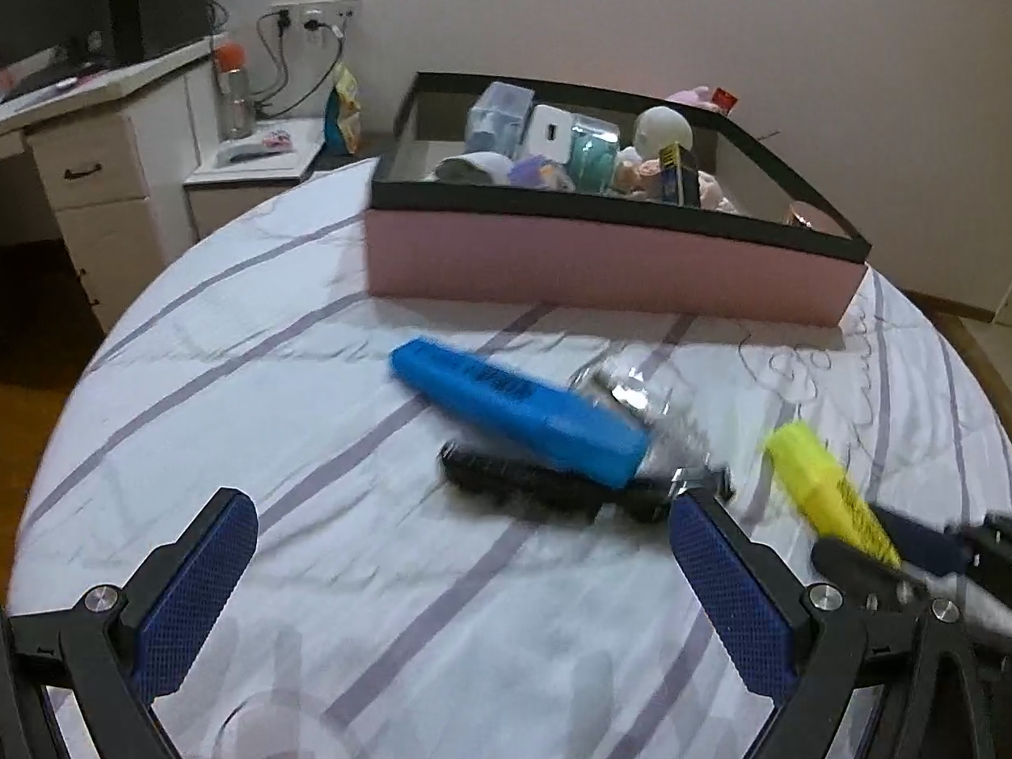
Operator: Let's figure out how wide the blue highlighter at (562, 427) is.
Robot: 22 mm
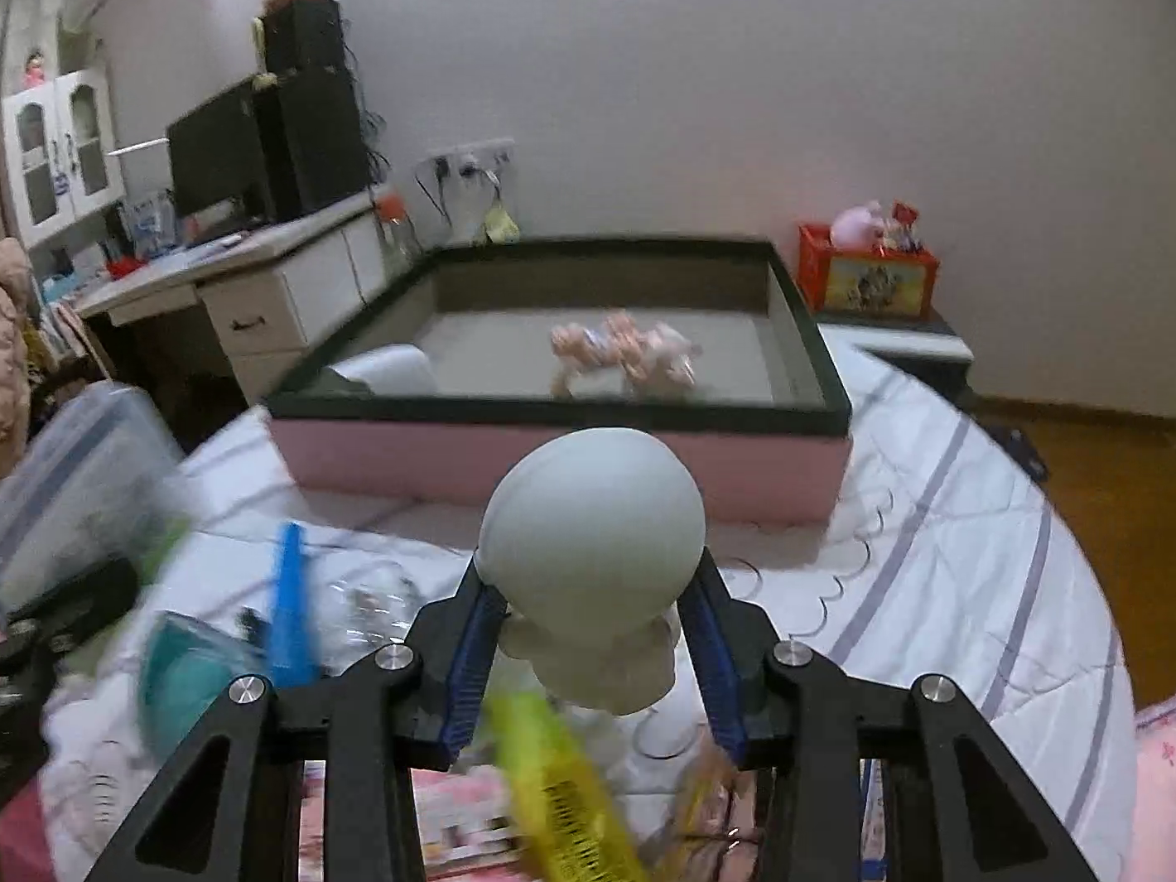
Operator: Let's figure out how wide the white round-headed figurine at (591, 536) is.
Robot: 41 mm
